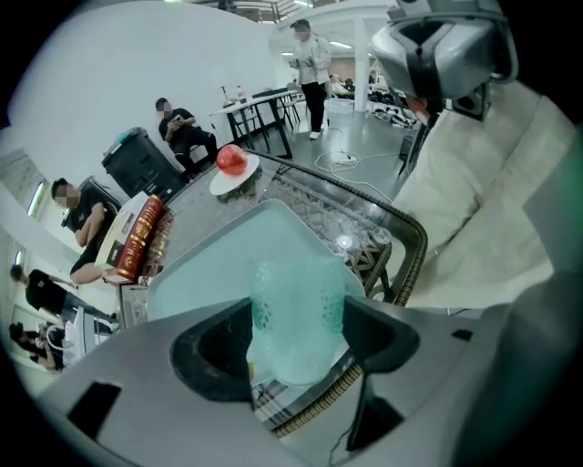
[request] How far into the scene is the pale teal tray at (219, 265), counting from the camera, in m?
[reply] It's 0.219 m away.
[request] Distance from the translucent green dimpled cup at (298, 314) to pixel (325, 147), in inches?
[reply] They're about 74.5 in apart.
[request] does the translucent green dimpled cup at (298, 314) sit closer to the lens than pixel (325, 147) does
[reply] Yes
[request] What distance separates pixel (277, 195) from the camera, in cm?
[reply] Somewhere near 30.0 cm.
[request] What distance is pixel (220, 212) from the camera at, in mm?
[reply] Around 305 mm.
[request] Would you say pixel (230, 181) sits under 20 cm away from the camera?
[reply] No
